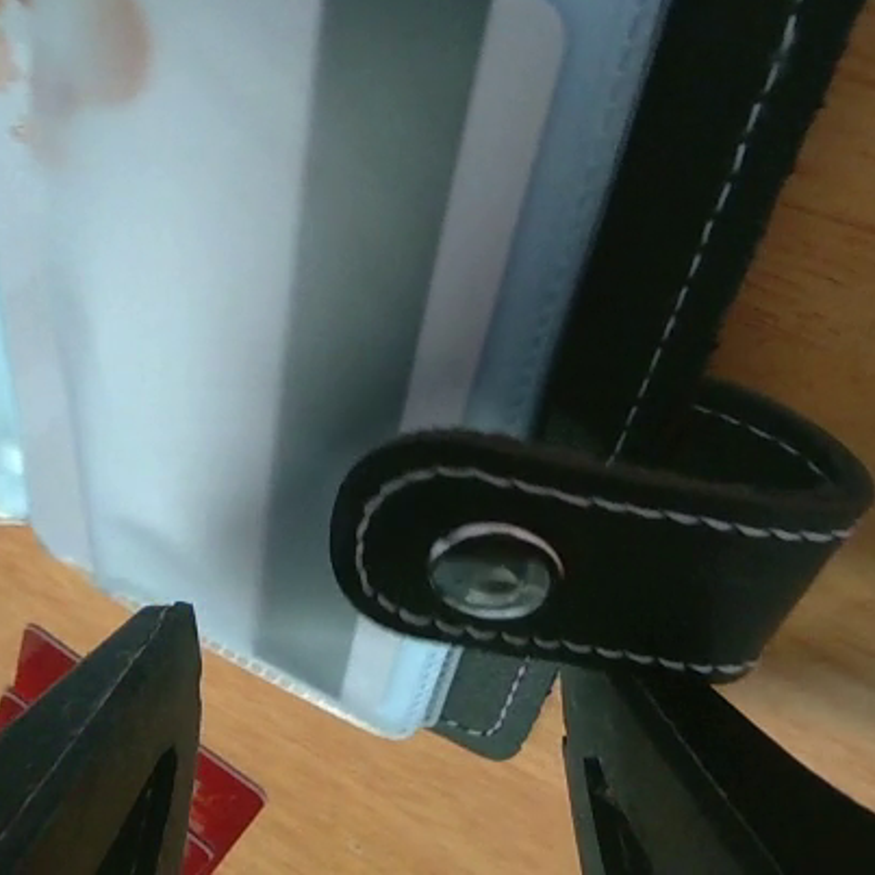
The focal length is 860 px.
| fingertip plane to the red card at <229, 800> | 3.1 centimeters |
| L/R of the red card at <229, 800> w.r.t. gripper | left |
